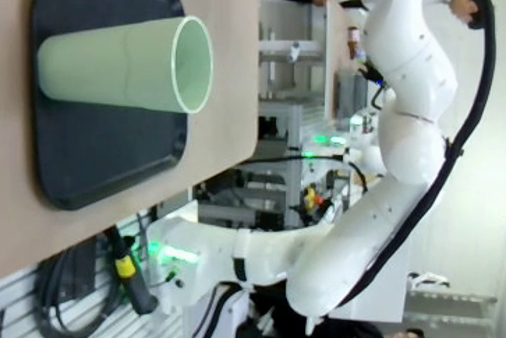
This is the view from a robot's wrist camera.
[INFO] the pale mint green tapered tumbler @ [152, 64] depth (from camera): 41.5 cm
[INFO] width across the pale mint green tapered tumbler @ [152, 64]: 7.2 cm
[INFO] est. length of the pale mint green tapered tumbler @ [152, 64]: 17.1 cm
